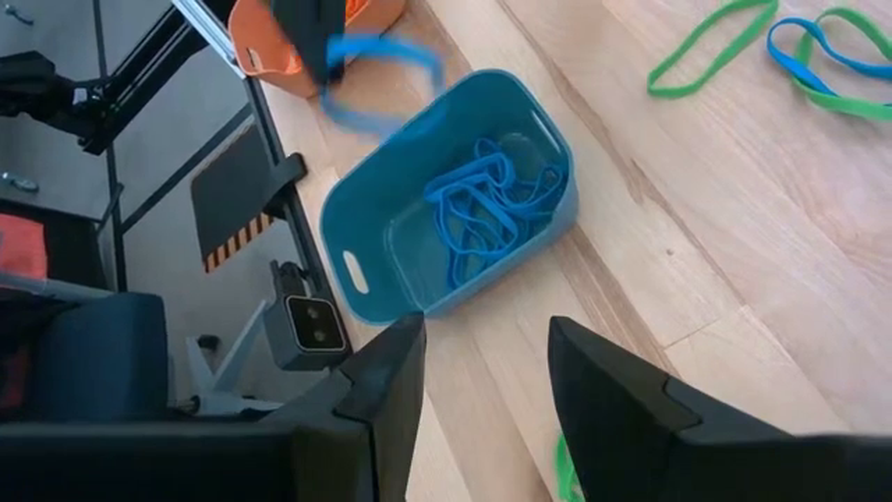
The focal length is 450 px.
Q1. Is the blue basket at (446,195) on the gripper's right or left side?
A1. Left.

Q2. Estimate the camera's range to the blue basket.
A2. 0.301 metres.

